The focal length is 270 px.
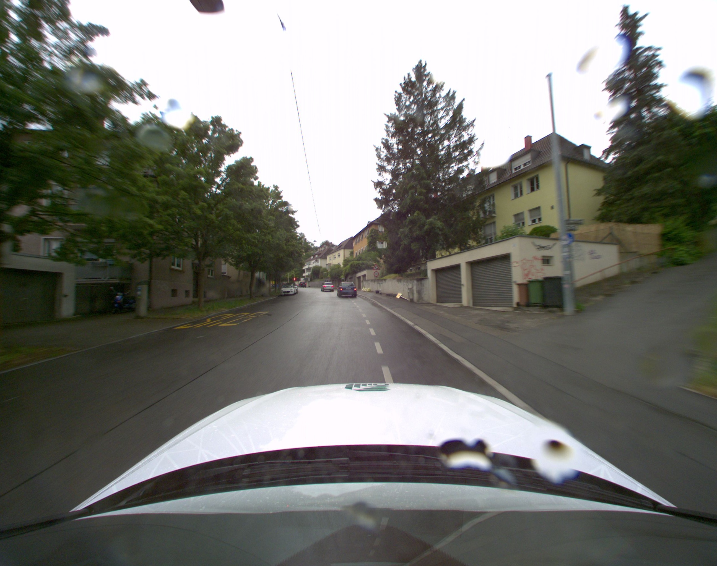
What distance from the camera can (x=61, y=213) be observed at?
8933mm

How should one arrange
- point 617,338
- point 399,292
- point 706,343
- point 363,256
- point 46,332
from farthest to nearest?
point 363,256, point 399,292, point 46,332, point 617,338, point 706,343

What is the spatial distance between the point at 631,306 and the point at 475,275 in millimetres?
6393

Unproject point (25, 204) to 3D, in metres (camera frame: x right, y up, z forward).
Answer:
(-8.21, 1.84, 6.52)

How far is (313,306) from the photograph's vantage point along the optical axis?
16.0 metres

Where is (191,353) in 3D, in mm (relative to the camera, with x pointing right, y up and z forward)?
(-3886, -1598, 6044)

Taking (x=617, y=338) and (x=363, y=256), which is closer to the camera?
(x=617, y=338)

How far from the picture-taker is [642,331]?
5.78 m

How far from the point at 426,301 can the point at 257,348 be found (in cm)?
1285

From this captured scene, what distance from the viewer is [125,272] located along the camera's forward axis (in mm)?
15236

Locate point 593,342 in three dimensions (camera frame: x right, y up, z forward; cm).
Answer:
(479, -125, 558)

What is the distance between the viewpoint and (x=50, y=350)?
676 cm

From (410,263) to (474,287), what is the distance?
31.3ft

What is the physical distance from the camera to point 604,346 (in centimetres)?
524

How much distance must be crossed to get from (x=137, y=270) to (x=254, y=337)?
13.4m

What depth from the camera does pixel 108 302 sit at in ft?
48.1

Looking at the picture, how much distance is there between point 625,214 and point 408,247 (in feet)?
44.6

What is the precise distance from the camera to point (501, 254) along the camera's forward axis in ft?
38.6

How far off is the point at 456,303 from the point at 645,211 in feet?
37.8

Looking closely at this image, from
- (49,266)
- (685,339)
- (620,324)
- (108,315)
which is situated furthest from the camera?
(108,315)

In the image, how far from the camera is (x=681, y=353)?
444 cm

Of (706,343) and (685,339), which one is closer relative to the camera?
(706,343)

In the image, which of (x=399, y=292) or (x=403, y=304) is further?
(x=399, y=292)
